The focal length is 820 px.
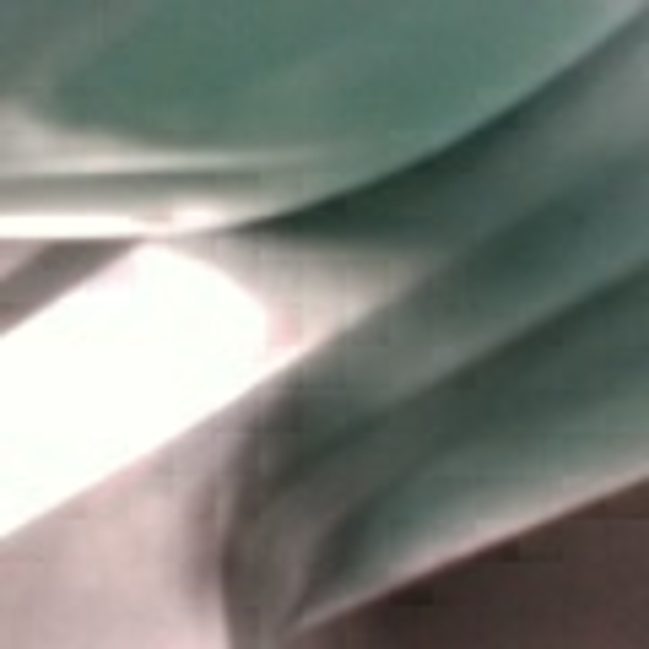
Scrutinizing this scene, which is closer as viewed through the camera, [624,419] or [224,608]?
[624,419]

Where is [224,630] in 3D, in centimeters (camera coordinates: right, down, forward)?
(-1.0, 2.3, 6.7)

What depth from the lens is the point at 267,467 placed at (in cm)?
7.0

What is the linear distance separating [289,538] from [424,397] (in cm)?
1.5

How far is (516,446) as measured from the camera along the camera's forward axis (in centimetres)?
5.1

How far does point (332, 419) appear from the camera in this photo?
0.219 ft

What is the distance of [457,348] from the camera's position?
0.062 metres

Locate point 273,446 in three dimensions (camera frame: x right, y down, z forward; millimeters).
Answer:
(-7, 8, 70)

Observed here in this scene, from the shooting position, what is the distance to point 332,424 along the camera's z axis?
67 millimetres

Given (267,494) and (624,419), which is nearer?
(624,419)

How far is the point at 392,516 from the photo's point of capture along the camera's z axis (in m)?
0.055

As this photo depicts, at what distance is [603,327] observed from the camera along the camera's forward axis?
0.173 feet

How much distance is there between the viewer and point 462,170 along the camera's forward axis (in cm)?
6.7

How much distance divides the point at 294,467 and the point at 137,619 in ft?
0.066

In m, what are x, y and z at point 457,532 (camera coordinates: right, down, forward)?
(0.006, 0.011, 0.050)

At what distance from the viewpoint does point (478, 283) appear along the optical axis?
6.3 centimetres

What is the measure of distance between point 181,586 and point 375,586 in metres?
0.026

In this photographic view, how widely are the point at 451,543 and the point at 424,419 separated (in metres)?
0.012

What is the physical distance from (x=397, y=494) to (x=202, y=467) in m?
0.024
